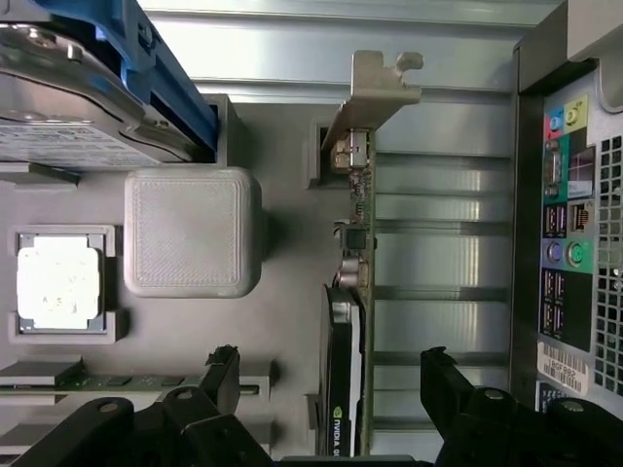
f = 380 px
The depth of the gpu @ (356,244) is 153mm.
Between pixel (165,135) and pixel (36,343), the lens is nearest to pixel (165,135).
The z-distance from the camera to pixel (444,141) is 229mm.
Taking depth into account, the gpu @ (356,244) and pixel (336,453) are 83mm apart.
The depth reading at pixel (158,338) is 221mm.
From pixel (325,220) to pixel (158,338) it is 119mm.
